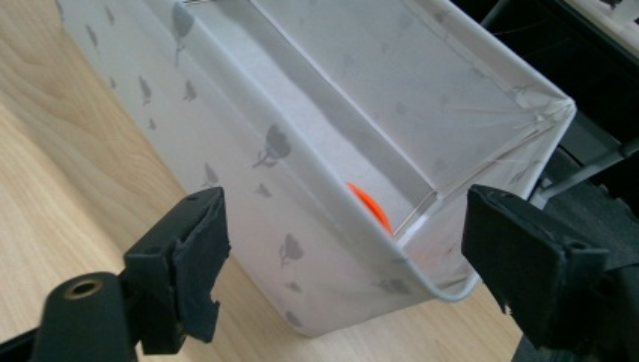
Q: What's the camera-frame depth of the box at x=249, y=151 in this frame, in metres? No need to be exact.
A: roughly 0.20 metres
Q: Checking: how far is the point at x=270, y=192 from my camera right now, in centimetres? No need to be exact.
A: roughly 21 centimetres
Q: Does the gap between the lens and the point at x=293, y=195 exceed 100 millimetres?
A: yes
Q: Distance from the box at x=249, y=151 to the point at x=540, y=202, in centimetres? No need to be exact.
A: roughly 180 centimetres
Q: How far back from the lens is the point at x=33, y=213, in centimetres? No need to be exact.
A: roughly 28 centimetres
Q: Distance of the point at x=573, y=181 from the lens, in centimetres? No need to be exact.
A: roughly 150 centimetres
